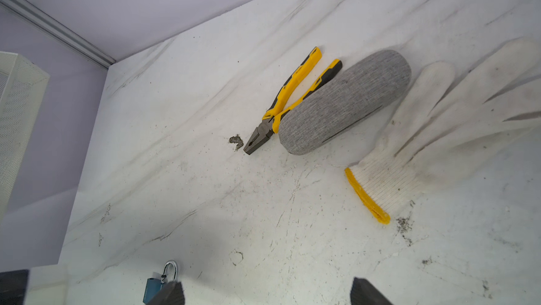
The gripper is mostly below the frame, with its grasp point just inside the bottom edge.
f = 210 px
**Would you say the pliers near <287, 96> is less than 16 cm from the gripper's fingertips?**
no

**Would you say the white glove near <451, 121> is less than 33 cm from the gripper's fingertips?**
yes

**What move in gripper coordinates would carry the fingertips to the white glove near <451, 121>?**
right: 19.2 cm / up: 3.6 cm / forward: 14.4 cm

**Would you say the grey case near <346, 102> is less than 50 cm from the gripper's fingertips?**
yes

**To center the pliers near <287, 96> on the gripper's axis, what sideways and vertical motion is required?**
right: 3.8 cm / up: 4.3 cm

